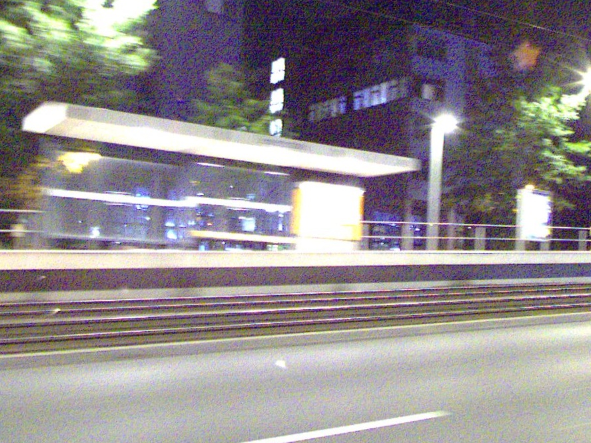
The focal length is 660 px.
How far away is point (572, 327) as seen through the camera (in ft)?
33.4

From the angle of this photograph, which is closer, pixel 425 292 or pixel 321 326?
pixel 321 326

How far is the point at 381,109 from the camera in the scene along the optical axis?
58353 millimetres

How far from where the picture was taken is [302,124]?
68963 mm

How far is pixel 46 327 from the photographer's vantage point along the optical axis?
9083 mm

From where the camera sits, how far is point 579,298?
13982 millimetres

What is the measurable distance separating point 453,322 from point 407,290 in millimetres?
5880

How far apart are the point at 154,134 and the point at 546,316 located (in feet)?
32.3

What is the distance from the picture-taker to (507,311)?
11104 mm

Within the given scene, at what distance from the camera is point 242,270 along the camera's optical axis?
55.3 ft

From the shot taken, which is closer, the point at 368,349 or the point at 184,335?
the point at 368,349

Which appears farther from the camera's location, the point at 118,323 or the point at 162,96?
the point at 162,96

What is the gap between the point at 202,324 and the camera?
898 centimetres

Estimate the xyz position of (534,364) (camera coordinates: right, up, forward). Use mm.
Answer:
(2584, -1495, 7402)

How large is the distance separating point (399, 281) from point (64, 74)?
43.6ft

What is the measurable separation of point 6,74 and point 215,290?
41.5ft

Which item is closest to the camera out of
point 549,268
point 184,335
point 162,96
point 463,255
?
point 184,335

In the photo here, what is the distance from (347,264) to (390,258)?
1.43m

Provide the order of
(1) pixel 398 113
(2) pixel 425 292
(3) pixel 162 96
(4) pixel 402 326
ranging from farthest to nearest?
(1) pixel 398 113, (3) pixel 162 96, (2) pixel 425 292, (4) pixel 402 326

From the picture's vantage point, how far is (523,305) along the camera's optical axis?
12.9 meters

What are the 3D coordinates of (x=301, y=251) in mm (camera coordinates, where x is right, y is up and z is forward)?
(119, -753, 16987)

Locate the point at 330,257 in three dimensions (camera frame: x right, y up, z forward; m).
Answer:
(0.89, -0.92, 17.54)

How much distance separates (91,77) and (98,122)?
33.9 feet
